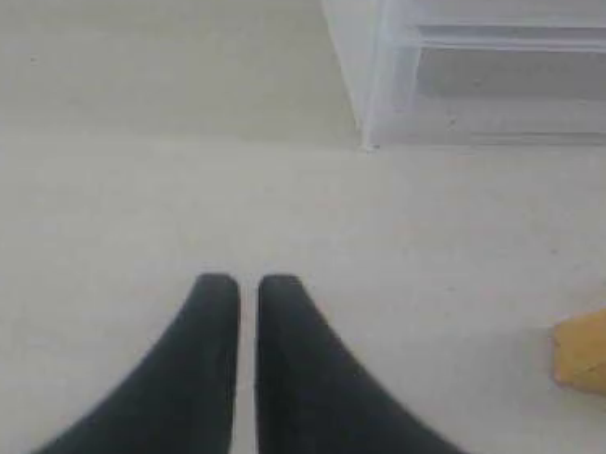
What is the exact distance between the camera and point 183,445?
2.80 inches

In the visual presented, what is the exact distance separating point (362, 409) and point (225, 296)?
0.110 ft

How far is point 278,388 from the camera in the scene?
0.286 ft

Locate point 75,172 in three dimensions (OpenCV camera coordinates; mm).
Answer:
(-129, -31, 445)

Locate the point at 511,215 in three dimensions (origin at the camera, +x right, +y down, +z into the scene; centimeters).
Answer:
(11.3, -0.7, 44.3)

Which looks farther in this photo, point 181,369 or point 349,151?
point 349,151

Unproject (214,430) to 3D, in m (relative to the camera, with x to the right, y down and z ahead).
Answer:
(-0.008, 0.019, 0.076)

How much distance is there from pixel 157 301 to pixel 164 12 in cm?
31.2

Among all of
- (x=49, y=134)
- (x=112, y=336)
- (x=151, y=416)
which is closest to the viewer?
(x=151, y=416)

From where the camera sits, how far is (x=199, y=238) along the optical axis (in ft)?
1.34

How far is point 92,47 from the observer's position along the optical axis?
554mm

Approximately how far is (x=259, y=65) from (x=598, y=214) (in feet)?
0.79

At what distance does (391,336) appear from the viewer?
1.212 ft

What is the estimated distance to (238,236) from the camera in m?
0.41

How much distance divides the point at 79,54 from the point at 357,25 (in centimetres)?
20.2

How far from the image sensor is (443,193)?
45.4 centimetres

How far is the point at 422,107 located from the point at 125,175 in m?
0.18

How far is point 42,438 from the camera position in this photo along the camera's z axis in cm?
31.6

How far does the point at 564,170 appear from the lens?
48.0 cm

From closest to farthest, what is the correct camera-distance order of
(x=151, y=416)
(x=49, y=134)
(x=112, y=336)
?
(x=151, y=416)
(x=112, y=336)
(x=49, y=134)

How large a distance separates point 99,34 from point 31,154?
15.6 centimetres

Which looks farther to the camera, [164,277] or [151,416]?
[164,277]

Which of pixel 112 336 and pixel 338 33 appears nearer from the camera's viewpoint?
pixel 112 336
